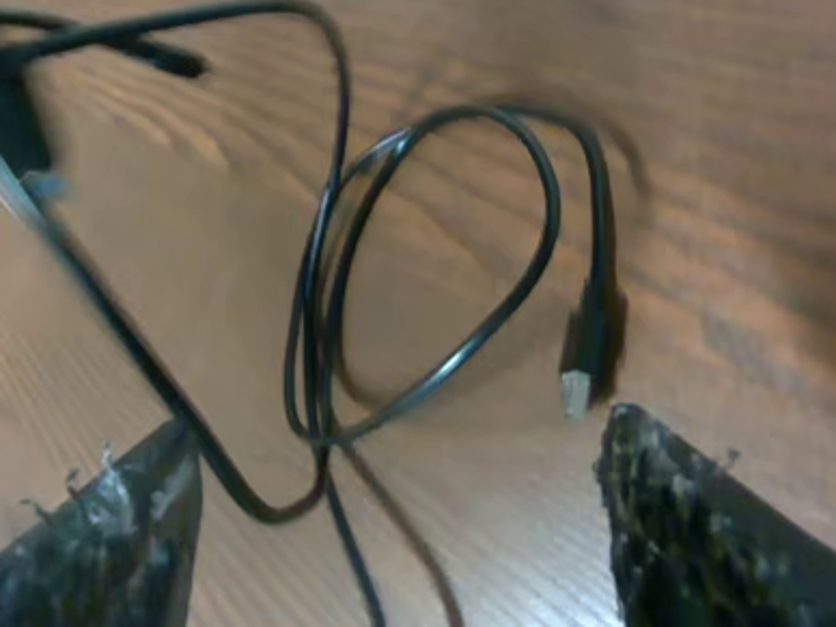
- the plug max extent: 4 cm
